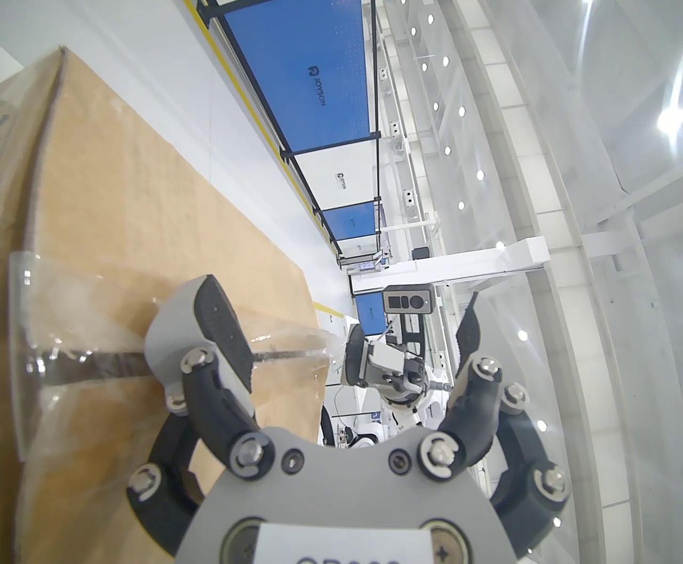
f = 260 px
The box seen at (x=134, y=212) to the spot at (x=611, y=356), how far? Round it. 8.4 m
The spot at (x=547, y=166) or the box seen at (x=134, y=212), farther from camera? the spot at (x=547, y=166)
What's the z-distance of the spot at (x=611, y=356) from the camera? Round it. 5.5 m
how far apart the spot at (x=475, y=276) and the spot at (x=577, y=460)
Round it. 5.3 m
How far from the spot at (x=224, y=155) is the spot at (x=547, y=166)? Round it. 8.3 m
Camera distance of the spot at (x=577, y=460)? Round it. 5.9 m
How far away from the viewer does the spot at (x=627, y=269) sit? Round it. 5.2 m
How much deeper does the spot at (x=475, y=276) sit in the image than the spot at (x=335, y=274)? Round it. 1.1 m
